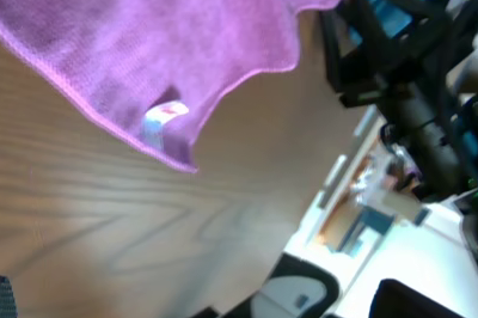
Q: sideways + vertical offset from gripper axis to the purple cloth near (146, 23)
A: 0.8 inches to the left, 1.9 inches up
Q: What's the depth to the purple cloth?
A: ~7.7 inches
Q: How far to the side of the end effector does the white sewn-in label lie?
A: 0.3 inches to the left
